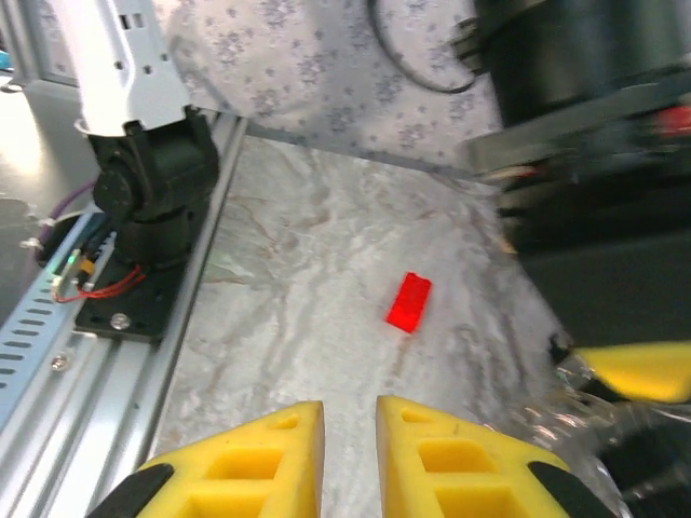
Not the length, the width: how wide is the red block near (404, 315) (centimeters)?
Maybe 3.0 cm.

